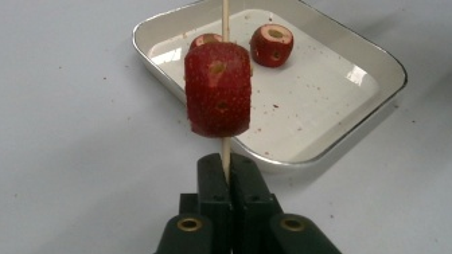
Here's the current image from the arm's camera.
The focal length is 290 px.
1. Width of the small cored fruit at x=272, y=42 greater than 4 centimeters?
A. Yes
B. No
B. No
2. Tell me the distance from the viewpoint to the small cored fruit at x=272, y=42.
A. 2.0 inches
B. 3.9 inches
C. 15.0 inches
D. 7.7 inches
D. 7.7 inches
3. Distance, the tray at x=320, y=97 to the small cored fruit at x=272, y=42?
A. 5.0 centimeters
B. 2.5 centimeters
A. 5.0 centimeters
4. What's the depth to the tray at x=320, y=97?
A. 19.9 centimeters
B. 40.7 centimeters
A. 19.9 centimeters
